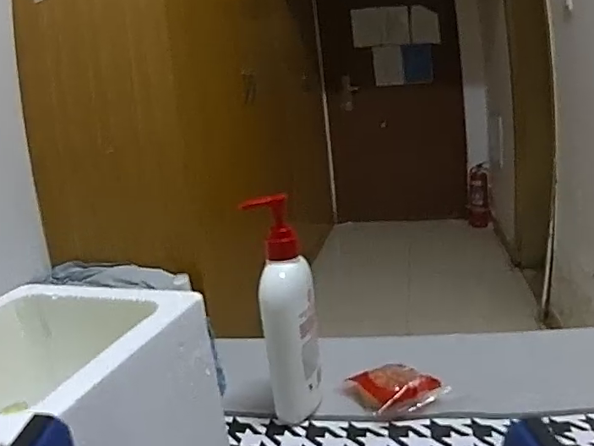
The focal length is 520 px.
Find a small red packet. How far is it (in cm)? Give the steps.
Position in the image: (395, 388)
Edges: (357, 399), (435, 377)
Span in pixels = √((435 - 357)² + (399 - 377)²) = 81 px
True span ≈ 7.5 cm
Distance = focal length · true span / span in pixels = 520 · 7.5 / 81 = 48.1 cm
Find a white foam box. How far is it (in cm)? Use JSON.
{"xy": [122, 365], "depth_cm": 25.2}
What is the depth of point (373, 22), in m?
3.450
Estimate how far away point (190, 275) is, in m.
1.609
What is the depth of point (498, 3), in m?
2.469
